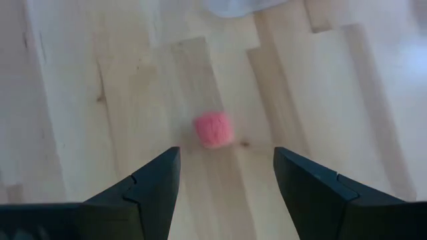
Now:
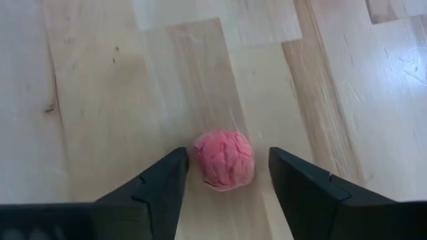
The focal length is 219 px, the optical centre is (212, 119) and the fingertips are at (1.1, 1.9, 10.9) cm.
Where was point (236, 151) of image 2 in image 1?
[218, 122]
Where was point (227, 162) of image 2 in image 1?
[213, 129]
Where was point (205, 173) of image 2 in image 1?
[200, 137]
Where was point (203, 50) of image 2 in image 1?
[194, 58]
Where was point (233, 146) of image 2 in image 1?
[214, 120]
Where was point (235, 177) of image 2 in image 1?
[218, 138]
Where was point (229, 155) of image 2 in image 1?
[214, 125]
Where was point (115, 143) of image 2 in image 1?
[140, 121]
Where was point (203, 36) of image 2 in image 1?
[194, 49]
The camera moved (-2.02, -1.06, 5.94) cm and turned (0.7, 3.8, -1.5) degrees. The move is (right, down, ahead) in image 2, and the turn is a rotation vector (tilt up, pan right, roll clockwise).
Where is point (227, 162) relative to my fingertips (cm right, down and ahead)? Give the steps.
Match in image 1: (213, 129)
Lens distortion: small
Without the rotation = (213, 129) rotated by (-0.7, -3.8, 1.5) degrees = (198, 132)
Parallax in y = 132 - 162 = -30 px
Pixels from centre = 132 - 119 = 13 px
Depth = (focal length · move down - pixels from centre · move ahead) / parallax = (219 · (-1.06) - 13 · 5.94) / (-30) = (-232.14 - 77.22) / (-30) = -309.36 / (-30) = 10.3 cm
Right of the camera = (x - centre x) · depth / focal length = (227 - 212) · 10.3 / 219 = 0.7 cm
Down from the camera = (y - centre y) · depth / focal length = (162 - 119) · 10.3 / 219 = 2.0 cm
Offset = (right, down, depth) - fingertips = (0.7, 2.0, 10.3) - (1.1, 1.9, 10.9) = (-0.4, 0.1, -0.6) cm
Between the fingers? yes
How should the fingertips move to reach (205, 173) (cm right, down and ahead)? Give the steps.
Match in image 1: (200, 137)
Lens distortion: small
Without the rotation = (200, 137) rotated by (-0.7, -3.8, 1.5) degrees = (185, 139)
Parallax in y = 139 - 173 = -34 px
Pixels from centre = 139 - 119 = 20 px
Depth = (focal length · move down - pixels from centre · move ahead) / parallax = (219 · (-1.06) - 20 · 5.94) / (-34) = (-232.14 - 118.8) / (-34) = -350.94 / (-34) = 10.3 cm
Right of the camera = (x - centre x) · depth / focal length = (205 - 212) · 10.3 / 219 = -0.3 cm
Down from the camera = (y - centre y) · depth / focal length = (173 - 119) · 10.3 / 219 = 2.5 cm
Offset = (right, down, depth) - fingertips = (-0.3, 2.5, 10.3) - (1.1, 1.9, 10.9) = (-1.4, 0.6, -0.6) cm
Between the fingers? yes
